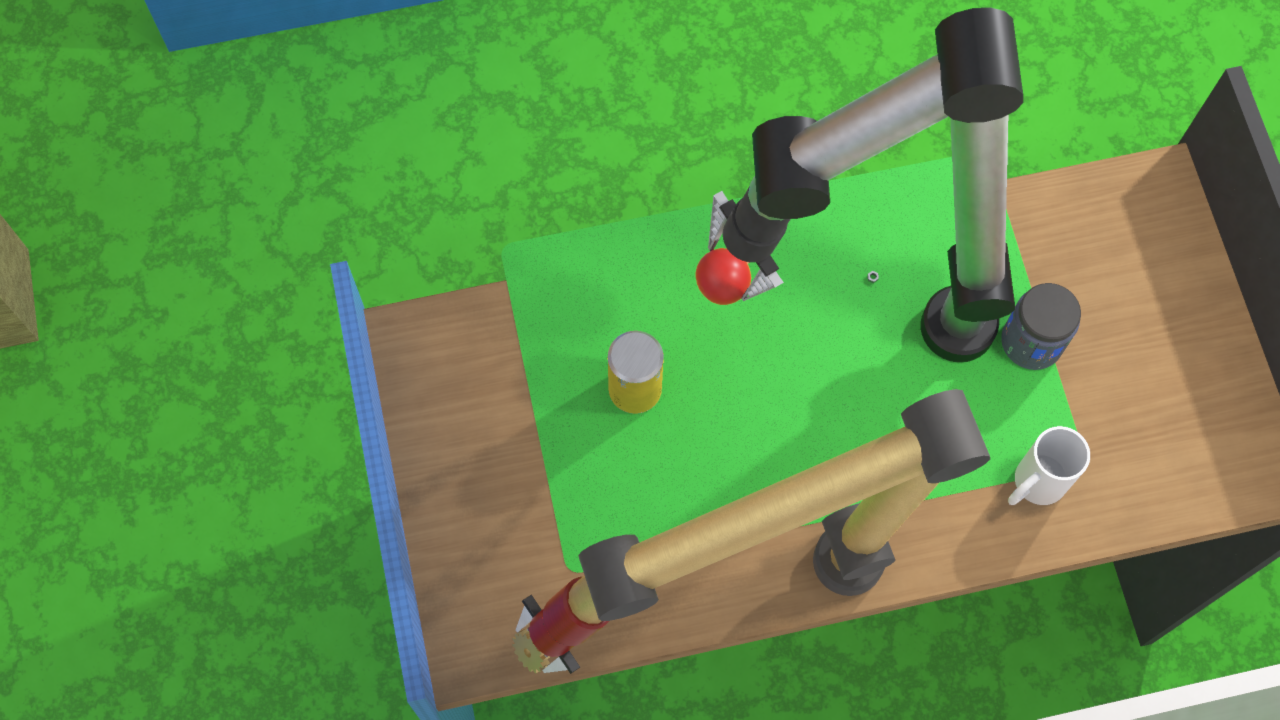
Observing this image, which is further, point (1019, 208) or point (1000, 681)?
point (1000, 681)

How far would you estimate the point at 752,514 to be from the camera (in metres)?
1.721

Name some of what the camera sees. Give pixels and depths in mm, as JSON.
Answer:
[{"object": "can", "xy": [635, 371], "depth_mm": 2047}, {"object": "jar", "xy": [1041, 326], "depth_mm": 2087}]

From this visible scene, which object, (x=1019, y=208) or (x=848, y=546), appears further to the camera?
(x=1019, y=208)

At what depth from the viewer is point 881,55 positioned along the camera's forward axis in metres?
3.264

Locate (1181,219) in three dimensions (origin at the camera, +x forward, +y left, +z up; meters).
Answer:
(2.256, -0.702, 0.182)

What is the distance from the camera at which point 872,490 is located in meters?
1.687

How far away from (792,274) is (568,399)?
0.331m

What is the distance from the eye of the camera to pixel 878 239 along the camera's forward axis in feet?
7.356

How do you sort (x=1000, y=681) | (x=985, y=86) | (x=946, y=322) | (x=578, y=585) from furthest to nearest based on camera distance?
(x=1000, y=681) → (x=946, y=322) → (x=578, y=585) → (x=985, y=86)

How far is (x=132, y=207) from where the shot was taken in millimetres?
3144

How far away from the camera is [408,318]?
2200 mm

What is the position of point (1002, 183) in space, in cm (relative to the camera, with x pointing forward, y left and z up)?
(176.6, -36.8, 17.9)

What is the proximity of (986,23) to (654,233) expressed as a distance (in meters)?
0.764

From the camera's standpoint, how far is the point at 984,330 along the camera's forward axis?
2.162 meters

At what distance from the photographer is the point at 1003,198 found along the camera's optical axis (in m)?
1.806

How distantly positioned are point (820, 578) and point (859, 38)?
4.903 feet

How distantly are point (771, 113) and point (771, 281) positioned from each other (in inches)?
54.60
